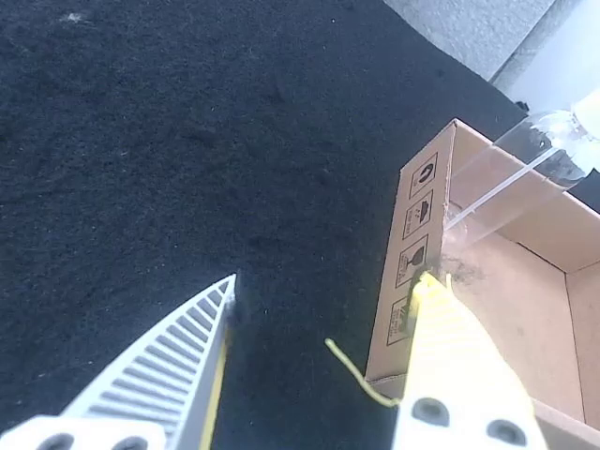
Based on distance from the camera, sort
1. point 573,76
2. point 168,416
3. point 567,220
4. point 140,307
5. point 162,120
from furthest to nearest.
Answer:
point 573,76 → point 567,220 → point 162,120 → point 140,307 → point 168,416

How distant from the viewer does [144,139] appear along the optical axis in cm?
22.3

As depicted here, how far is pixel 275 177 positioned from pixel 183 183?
5.4 centimetres

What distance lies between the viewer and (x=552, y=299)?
29.8cm

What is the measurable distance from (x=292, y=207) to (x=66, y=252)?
11.6 centimetres

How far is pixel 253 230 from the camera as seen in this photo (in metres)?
0.224

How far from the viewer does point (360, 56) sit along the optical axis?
341mm

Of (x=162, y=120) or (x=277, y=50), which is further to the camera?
(x=277, y=50)

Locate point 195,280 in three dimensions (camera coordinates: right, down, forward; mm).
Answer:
(-44, 29, 198)

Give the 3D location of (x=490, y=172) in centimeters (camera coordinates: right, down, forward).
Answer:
(11.2, -2.6, 23.7)

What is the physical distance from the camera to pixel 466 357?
96 millimetres

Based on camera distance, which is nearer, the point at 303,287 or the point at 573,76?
the point at 303,287

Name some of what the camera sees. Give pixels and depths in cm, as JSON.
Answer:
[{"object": "black felt-like cloth", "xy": [142, 141], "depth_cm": 22.2}, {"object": "cardboard box", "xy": [417, 235], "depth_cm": 22.2}]

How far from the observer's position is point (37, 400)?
15.2cm

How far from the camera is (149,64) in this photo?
24.8cm

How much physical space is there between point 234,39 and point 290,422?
235mm

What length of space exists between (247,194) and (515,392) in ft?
0.560

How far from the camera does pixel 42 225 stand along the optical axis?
182 mm
